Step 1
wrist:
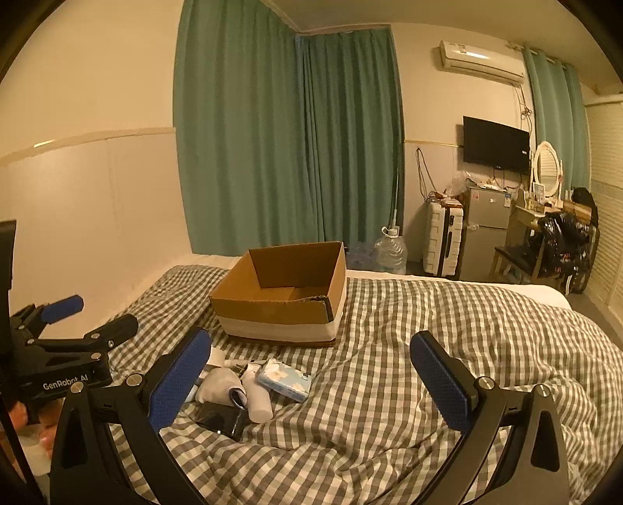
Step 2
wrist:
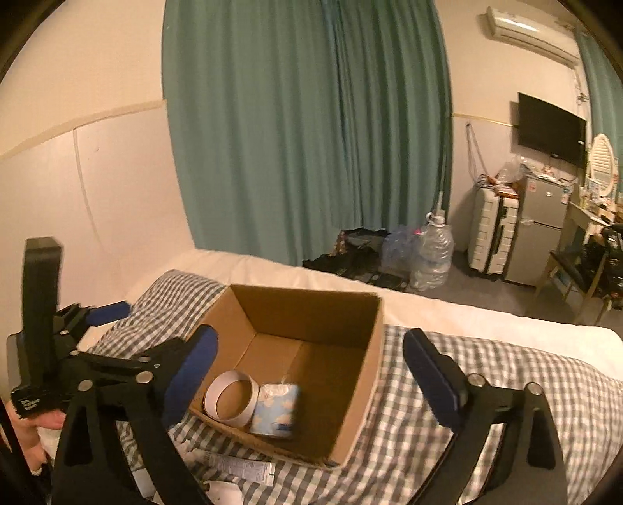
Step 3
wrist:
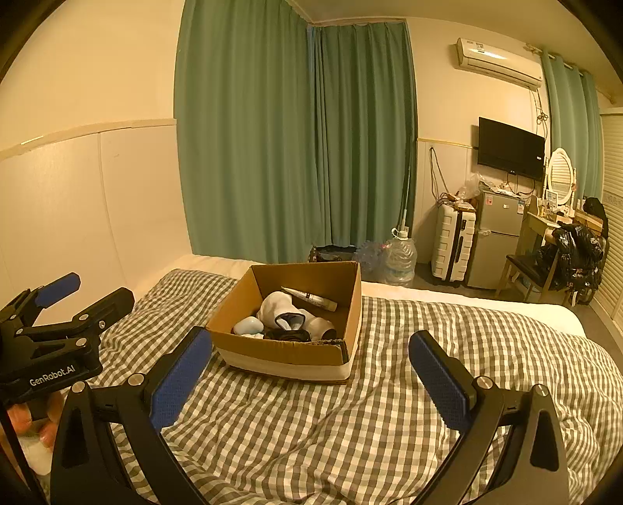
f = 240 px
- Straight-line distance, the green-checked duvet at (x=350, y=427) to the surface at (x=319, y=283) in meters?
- 0.28 metres
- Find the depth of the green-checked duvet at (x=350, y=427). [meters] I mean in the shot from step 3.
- 0.26 metres
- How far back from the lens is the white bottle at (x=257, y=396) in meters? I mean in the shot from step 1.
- 0.29 metres
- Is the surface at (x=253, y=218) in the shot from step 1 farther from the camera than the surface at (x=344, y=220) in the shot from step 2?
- no
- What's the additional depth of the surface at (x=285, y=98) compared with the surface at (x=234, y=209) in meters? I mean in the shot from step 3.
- 0.22 metres
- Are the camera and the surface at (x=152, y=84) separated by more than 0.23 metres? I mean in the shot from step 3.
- yes
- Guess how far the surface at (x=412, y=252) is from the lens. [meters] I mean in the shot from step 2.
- 1.56 metres
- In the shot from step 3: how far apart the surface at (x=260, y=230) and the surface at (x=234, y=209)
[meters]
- 0.29 metres
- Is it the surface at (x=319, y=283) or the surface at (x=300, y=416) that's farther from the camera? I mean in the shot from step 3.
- the surface at (x=319, y=283)
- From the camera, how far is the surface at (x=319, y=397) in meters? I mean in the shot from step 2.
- 0.28 metres
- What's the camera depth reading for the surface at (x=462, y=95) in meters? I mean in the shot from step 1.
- 1.50 metres
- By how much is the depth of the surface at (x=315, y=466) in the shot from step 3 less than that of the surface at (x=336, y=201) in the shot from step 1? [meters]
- 2.20 metres
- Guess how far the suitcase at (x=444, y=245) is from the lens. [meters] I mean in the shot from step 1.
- 1.72 metres
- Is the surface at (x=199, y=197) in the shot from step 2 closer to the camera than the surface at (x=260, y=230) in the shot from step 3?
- yes
